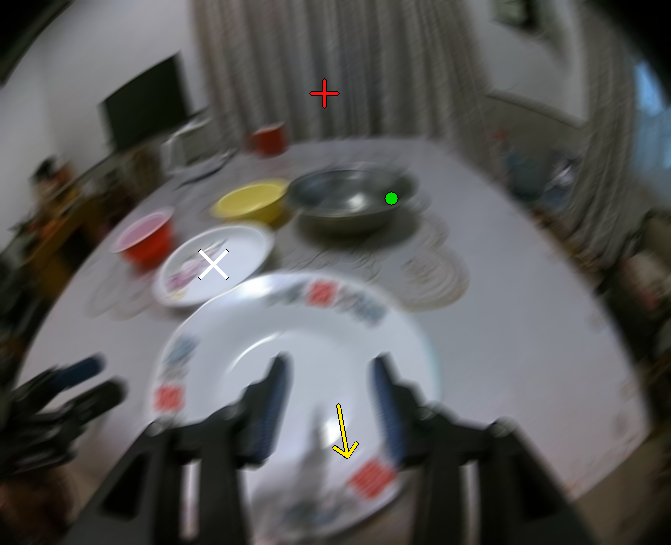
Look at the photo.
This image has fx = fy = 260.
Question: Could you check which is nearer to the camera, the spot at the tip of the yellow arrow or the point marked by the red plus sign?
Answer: The spot at the tip of the yellow arrow

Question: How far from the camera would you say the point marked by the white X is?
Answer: Approx. 31.0 cm

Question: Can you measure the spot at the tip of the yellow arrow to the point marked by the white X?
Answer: Approx. 27.6 cm

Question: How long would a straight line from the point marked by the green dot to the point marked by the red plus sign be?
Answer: Approx. 167.5 cm

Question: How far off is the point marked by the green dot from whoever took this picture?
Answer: Approx. 33.2 cm

